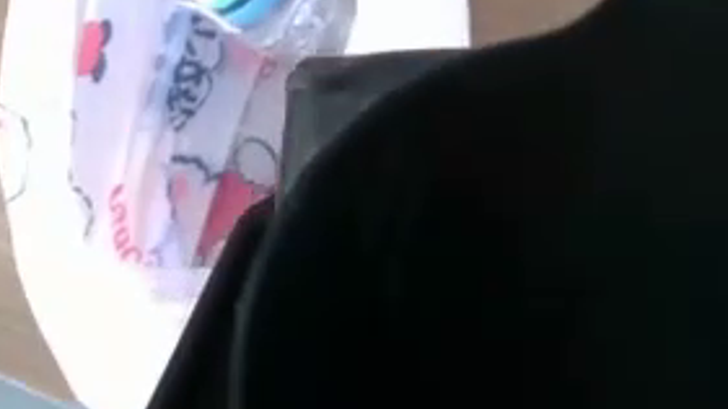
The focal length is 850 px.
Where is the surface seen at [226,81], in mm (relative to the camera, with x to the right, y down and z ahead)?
(-68, -60, 420)

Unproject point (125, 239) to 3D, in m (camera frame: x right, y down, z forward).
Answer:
(-0.116, 0.017, 0.408)

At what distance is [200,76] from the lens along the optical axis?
422 millimetres

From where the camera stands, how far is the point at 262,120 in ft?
1.344

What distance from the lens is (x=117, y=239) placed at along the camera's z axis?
407mm

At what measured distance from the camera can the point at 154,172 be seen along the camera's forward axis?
1.366ft

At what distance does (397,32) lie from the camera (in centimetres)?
29.8

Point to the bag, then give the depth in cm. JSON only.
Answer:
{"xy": [125, 164], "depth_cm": 41.4}

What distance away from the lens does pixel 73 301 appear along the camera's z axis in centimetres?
34.3

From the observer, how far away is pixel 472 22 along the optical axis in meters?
0.376

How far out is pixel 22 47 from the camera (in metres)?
0.405
